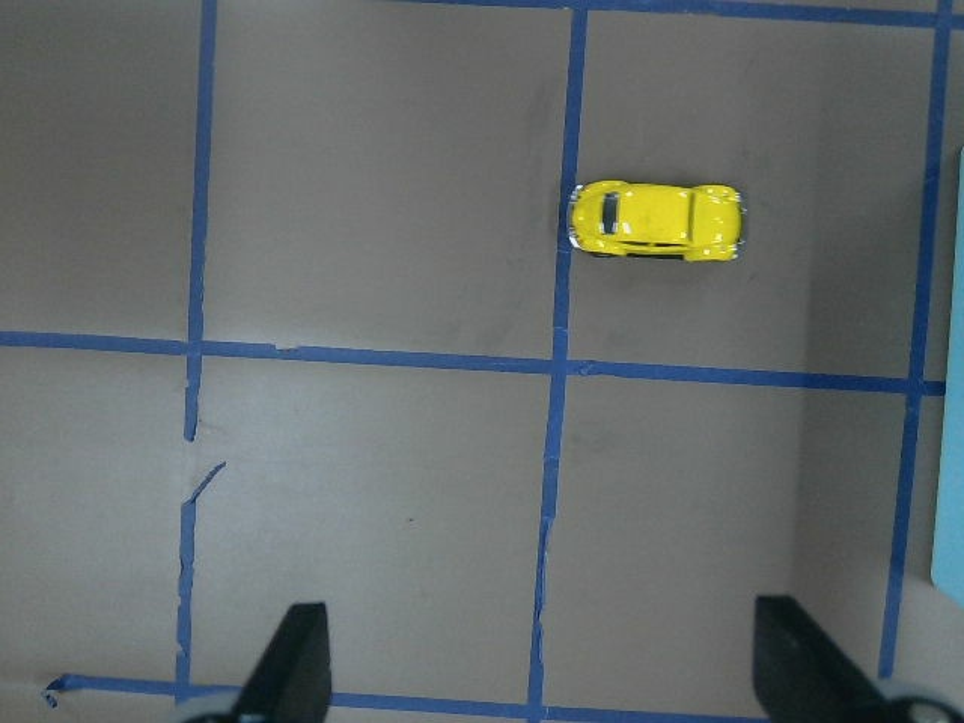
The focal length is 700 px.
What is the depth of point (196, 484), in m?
0.48
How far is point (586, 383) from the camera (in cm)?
47.1
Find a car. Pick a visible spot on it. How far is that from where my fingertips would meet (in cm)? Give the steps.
Where the fingertips would meet: at (536, 613), depth ≈ 16.0 cm
Car: at (618, 217), depth ≈ 44.3 cm
Forward = object depth - fingertip depth = 44.3 - 16.0 = 28.3 cm
Right of the fingertips ≈ 7.2 cm
Down from the fingertips ≈ -14.9 cm
Distance = √(forward² + right² + down²) = √(28.3² + 7.2² + (-14.9)²) = 32.8 cm
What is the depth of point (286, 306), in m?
0.47
